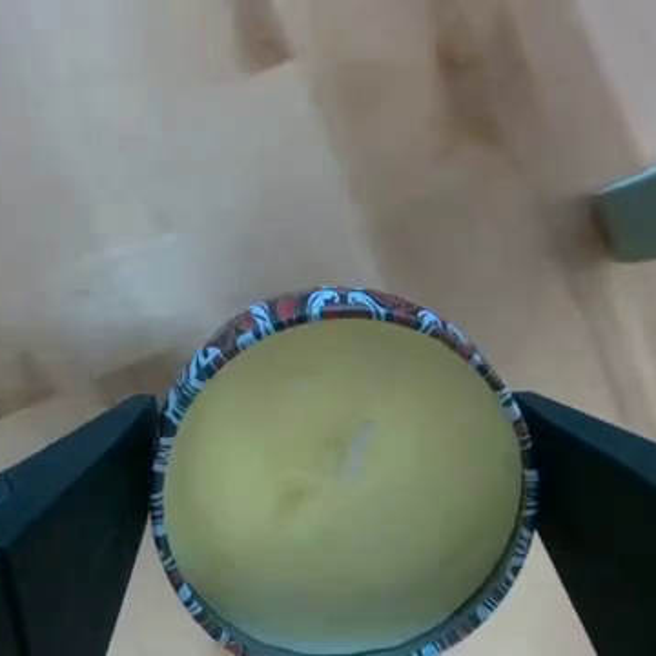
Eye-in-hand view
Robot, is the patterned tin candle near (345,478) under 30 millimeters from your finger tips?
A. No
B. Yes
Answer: B
